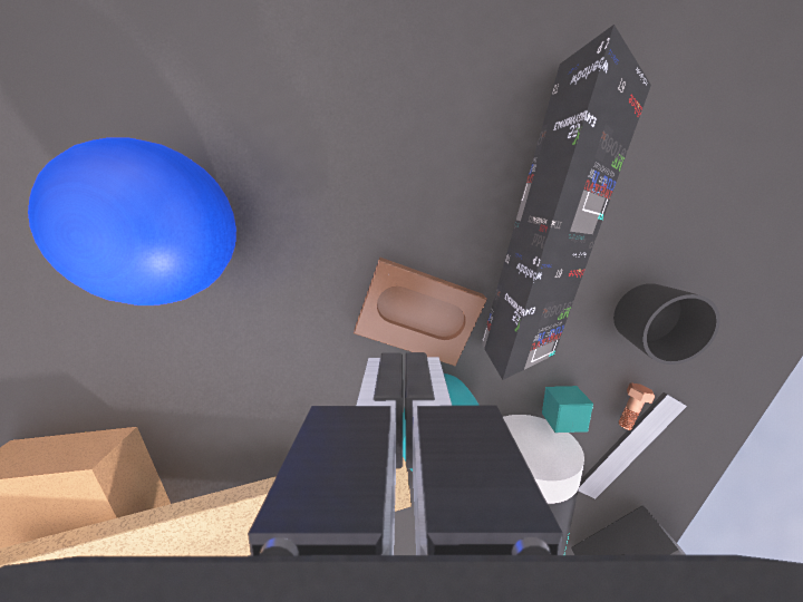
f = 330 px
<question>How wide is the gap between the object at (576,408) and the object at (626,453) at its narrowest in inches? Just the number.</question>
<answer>1.7</answer>
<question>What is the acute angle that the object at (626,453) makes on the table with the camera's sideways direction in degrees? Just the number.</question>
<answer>60</answer>
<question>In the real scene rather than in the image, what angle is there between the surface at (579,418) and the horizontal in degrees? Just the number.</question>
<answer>0</answer>
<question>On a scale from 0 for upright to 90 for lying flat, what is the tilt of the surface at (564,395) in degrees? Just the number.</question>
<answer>0</answer>
